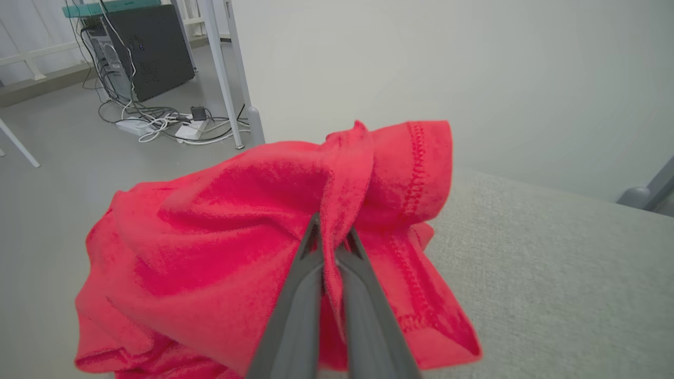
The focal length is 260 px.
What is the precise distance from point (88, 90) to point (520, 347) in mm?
2583

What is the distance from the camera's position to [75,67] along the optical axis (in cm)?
179.2

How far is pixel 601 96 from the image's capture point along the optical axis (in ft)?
1.430

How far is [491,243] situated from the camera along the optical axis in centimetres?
21.2

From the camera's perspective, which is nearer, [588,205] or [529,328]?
[529,328]

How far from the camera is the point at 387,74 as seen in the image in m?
0.566

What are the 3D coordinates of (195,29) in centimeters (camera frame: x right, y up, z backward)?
(-150.3, 181.1, -262.4)

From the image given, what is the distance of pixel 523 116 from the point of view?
1.666 feet

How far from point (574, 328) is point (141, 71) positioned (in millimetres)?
1947

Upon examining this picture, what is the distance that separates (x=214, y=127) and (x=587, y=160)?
1351mm

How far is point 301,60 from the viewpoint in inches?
24.56

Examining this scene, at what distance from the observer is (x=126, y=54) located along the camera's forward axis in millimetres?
1301

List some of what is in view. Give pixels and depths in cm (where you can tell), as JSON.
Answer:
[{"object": "dark case", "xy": [142, 49], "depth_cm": 137.2}, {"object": "table", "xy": [553, 263], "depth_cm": 19.3}, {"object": "red garment", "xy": [237, 210]}]

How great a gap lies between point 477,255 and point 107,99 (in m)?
2.182

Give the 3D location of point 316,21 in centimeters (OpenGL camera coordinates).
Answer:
(-4.9, 39.6, -55.6)

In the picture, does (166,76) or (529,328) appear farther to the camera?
(166,76)

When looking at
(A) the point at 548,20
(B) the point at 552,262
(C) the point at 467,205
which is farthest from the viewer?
(A) the point at 548,20

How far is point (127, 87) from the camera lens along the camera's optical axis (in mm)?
1383
